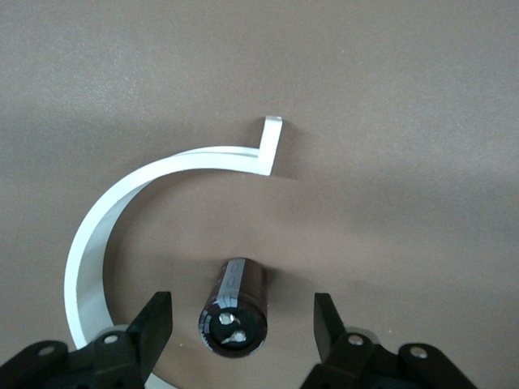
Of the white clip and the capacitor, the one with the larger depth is the white clip.
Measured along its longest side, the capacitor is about 5.0 cm.
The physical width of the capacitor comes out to 2.7 cm.
